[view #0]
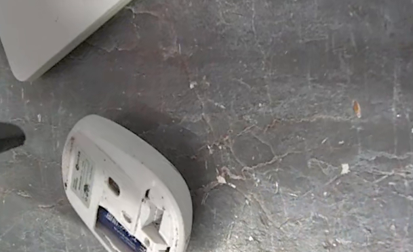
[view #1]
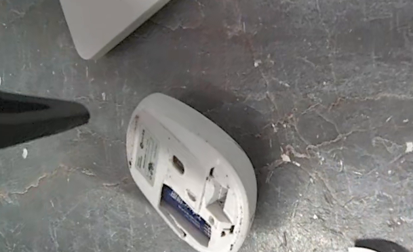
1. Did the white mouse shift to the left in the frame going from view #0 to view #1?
No.
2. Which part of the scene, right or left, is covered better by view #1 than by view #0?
Left.
